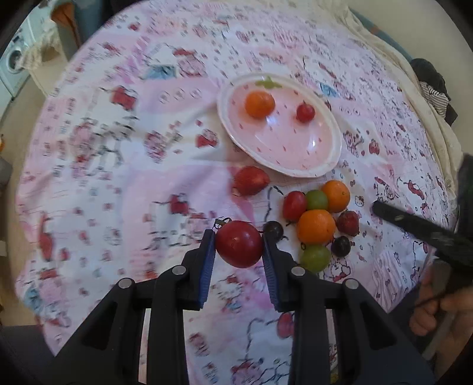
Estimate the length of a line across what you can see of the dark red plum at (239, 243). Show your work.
Real size ≈ 3.2 cm
Edges: (239, 220), (239, 268)
Apparent size = 268 - 220 = 48 px
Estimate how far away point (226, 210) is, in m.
0.193
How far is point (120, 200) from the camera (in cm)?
15.8
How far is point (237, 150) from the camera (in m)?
0.219
